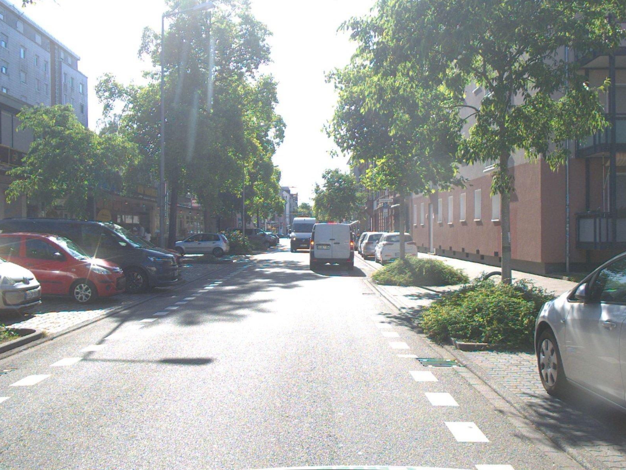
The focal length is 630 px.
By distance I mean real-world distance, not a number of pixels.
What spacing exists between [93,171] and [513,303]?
14.8 metres

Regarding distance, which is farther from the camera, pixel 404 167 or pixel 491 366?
pixel 404 167

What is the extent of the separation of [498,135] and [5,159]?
20.7 m

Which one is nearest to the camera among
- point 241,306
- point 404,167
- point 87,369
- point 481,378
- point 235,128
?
point 481,378

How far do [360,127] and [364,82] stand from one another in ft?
23.3

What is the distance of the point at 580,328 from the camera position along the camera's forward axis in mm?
5467

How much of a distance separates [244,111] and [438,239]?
46.6 ft

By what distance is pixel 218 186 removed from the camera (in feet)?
150

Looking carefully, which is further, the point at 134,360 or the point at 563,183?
the point at 563,183

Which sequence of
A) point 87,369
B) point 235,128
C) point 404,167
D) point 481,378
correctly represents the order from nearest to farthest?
point 481,378 → point 87,369 → point 404,167 → point 235,128

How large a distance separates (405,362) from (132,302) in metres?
9.20

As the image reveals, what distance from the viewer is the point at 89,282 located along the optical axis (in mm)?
14659

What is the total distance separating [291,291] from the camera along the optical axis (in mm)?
17001

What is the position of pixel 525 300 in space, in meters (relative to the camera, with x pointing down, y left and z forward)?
(0.91, -3.08, 9.08)

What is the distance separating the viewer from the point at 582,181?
67.4 ft

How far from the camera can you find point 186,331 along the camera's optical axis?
10.3 metres

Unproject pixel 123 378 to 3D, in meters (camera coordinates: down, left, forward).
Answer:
(1.49, 2.07, 6.98)

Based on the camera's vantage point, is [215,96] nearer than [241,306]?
No

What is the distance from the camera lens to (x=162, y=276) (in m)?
17.5

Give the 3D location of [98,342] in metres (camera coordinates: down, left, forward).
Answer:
(1.53, 3.20, 9.54)

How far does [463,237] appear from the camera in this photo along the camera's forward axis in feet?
103

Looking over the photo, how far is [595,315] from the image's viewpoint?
5267mm

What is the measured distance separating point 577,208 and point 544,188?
1.27 m
